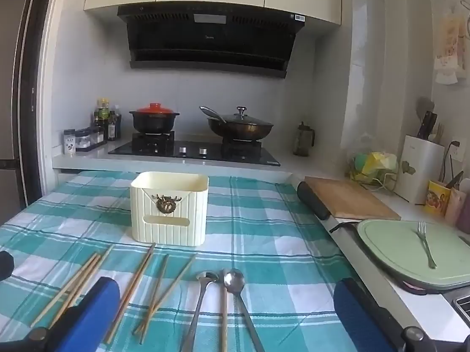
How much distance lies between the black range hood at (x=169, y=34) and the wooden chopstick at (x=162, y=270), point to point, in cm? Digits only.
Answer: 121
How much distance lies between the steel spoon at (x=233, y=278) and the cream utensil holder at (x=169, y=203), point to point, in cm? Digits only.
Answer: 19
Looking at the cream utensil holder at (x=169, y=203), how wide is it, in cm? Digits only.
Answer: 16
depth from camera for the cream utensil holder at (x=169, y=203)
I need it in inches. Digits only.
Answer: 20
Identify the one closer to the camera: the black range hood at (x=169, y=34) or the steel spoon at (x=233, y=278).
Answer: steel spoon
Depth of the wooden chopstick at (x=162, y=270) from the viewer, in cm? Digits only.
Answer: 45
